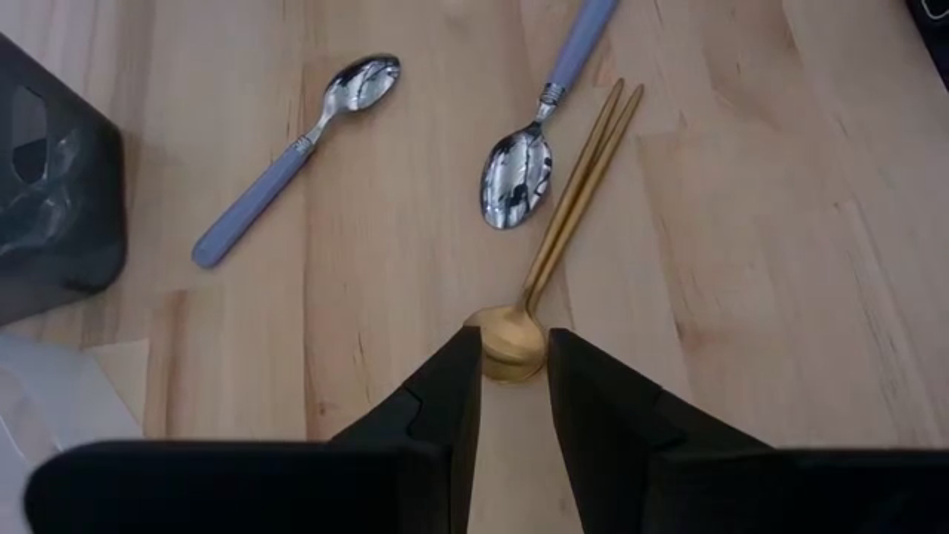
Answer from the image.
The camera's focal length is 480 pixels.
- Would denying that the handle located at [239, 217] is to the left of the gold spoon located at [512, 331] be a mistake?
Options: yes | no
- yes
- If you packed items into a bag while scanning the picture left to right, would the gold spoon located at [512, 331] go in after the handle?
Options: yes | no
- yes
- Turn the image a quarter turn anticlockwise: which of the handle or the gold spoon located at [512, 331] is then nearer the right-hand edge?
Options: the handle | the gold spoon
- the gold spoon
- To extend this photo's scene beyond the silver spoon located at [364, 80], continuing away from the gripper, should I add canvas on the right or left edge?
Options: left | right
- left
